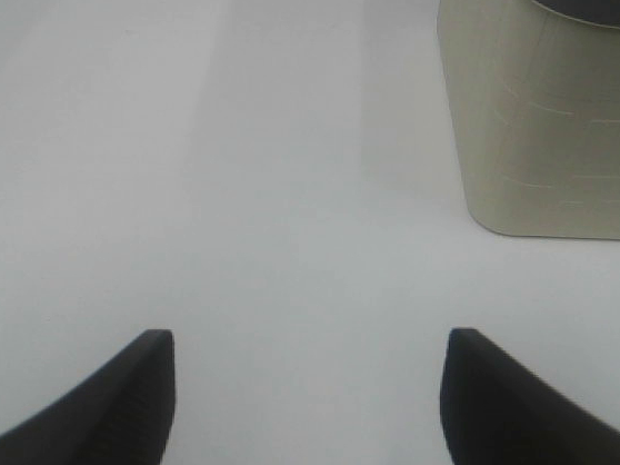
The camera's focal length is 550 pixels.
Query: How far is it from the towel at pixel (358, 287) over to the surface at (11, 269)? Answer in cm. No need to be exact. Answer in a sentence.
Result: This photo doesn't show any towel.
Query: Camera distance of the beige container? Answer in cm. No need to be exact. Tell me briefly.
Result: Close to 34cm.
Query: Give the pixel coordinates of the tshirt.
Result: I can't find the tshirt in this picture.
